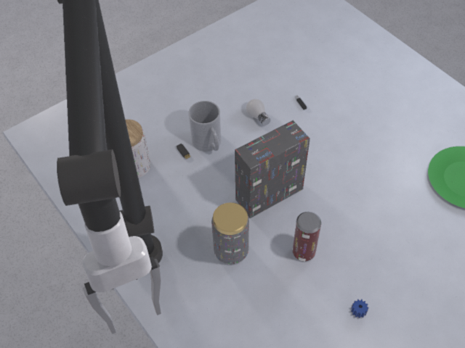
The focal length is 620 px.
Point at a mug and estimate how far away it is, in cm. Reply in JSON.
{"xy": [205, 132], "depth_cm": 151.2}
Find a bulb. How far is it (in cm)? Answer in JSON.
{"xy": [258, 111], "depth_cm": 160.0}
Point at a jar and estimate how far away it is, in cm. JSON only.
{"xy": [230, 233], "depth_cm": 127.3}
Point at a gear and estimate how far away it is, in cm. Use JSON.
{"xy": [360, 308], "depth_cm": 129.4}
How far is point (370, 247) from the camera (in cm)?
140.4
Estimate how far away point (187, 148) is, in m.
1.582
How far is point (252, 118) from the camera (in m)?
1.638
